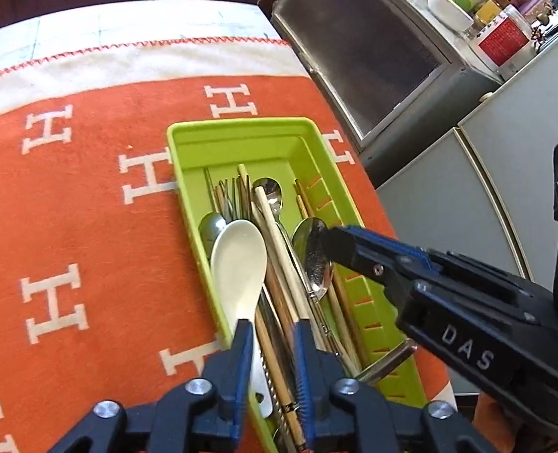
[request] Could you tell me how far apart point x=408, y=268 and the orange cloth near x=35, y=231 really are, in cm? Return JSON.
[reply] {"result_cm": 23.0}
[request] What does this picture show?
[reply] It shows a view from above of spoons, forks and thin sticks in a lime green basket on an orange and white cloth, with black gripper parts in the foreground.
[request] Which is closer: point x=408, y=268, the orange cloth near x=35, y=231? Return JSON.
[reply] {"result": "point x=408, y=268"}
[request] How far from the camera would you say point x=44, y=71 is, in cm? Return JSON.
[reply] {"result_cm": 21.2}
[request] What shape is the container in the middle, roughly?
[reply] Rectangular with rounded corners
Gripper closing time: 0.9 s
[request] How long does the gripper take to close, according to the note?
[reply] 0.9 s
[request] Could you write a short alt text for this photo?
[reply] A green plastic basket of utensils sits on a patterned cloth near a black robotic gripper.
